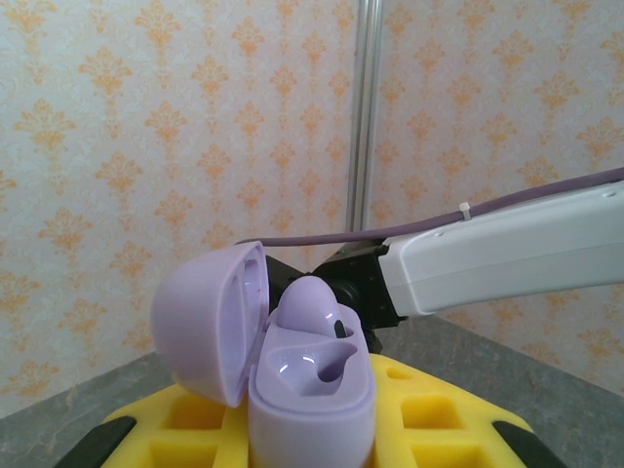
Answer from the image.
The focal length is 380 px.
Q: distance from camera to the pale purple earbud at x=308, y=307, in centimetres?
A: Approximately 7.8 centimetres
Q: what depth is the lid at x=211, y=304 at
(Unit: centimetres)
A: Approximately 5.5 centimetres
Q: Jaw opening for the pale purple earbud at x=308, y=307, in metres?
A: Approximately 0.012 metres
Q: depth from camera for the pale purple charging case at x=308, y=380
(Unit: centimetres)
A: Approximately 6.6 centimetres
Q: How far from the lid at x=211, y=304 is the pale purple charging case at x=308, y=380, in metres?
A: Approximately 0.024 metres
